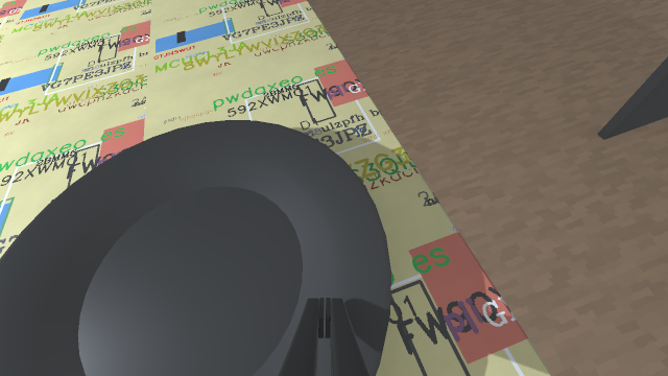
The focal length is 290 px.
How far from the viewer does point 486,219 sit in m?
1.181

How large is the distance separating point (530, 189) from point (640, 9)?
1726 millimetres

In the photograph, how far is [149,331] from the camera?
15.7 cm

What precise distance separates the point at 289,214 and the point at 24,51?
1.429 ft

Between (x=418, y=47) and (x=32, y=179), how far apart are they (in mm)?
2036

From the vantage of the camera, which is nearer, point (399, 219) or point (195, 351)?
point (195, 351)

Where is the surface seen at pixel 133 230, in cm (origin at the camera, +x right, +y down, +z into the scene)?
(-13.3, 2.8, 19.4)

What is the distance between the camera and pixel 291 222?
18.5 cm

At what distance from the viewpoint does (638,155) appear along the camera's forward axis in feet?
4.192

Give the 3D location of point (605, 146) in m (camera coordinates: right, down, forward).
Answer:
(1.227, -0.186, 1.319)

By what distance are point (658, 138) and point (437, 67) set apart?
106.8cm

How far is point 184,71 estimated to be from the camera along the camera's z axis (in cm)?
30.1

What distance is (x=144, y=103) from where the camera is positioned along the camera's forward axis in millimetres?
277

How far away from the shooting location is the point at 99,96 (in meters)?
0.291

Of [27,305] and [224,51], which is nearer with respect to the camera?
[27,305]

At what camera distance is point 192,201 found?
20.2 centimetres

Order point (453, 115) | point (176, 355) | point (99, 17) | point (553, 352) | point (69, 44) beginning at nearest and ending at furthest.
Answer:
point (176, 355), point (69, 44), point (99, 17), point (553, 352), point (453, 115)
